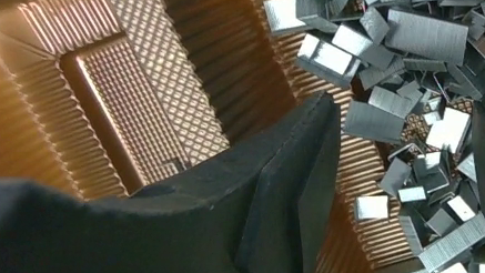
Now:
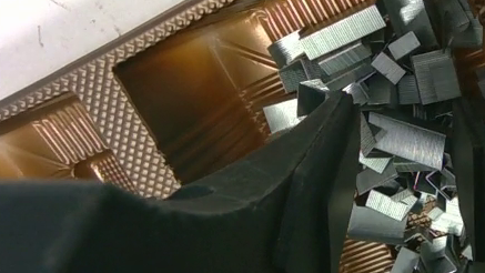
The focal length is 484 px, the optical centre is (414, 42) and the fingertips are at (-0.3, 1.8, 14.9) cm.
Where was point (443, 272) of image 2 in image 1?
[435, 185]
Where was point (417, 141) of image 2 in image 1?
[434, 35]
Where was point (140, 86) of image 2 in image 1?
out of view
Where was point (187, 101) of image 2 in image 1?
out of view
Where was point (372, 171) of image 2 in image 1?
[377, 68]
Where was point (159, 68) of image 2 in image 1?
out of view
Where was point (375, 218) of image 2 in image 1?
[374, 114]
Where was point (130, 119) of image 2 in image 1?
out of view
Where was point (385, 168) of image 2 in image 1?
[392, 62]
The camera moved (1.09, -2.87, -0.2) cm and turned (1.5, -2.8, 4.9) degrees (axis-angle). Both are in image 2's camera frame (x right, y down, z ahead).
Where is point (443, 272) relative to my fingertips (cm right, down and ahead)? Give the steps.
In image 1: (435, 185)
Lens distortion: small
With the camera's turn undone = (435, 185) rotated by (-1.5, 2.8, -4.9) degrees = (472, 196)
Disparity in y = 196 - 272 = -76 px
Pixels from centre = 196 - 42 = 154 px
Depth = (focal length * move down - pixels from centre * move ahead) / disparity = (484 * (-2.87) - 154 * (-0.2)) / (-76) = (-1389.08 - (-30.8)) / (-76) = -1358.28 / (-76) = 17.9 cm
Right of the camera = (x - centre x) * depth / focal length = (443 - 414) * 17.9 / 484 = 1.1 cm
Down from the camera = (y - centre y) * depth / focal length = (272 - 42) * 17.9 / 484 = 8.5 cm
From the fingertips = (right, down, depth) - fingertips = (1.1, 8.5, 17.9) - (-0.3, 1.8, 14.9) = (1.4, 6.7, 3.0) cm
Between the fingers? no
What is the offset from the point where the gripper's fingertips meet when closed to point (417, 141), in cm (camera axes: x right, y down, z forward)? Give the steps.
In image 1: (434, 35)
Lens distortion: small
With the camera's turn undone = (434, 35) rotated by (-1.5, 2.8, -4.9) degrees = (458, 45)
Disparity in y = 45 - 141 = -96 px
Pixels from centre = 45 - 42 = 3 px
Depth = (focal length * move down - pixels from centre * move ahead) / disparity = (484 * (-2.87) - 3 * (-0.2)) / (-96) = (-1389.08 - (-0.6)) / (-96) = -1388.48 / (-96) = 14.5 cm
Right of the camera = (x - centre x) * depth / focal length = (417 - 414) * 14.5 / 484 = 0.1 cm
Down from the camera = (y - centre y) * depth / focal length = (141 - 42) * 14.5 / 484 = 3.0 cm
From the fingertips = (right, down, depth) - fingertips = (0.1, 3.0, 14.5) - (-0.3, 1.8, 14.9) = (0.4, 1.2, -0.4) cm
Between the fingers? yes
